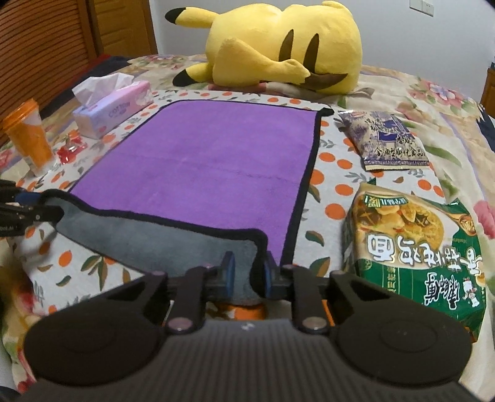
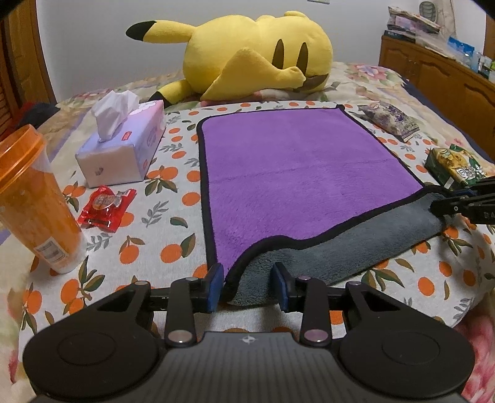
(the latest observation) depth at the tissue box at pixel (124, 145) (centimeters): 23.3
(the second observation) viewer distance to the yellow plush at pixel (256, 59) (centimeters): 38.3
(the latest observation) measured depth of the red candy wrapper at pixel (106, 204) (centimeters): 22.2
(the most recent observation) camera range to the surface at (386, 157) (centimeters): 30.6
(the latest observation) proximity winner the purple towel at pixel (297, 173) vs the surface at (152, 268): surface at (152, 268)
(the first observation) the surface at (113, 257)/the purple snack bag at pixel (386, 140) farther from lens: purple snack bag at pixel (386, 140)
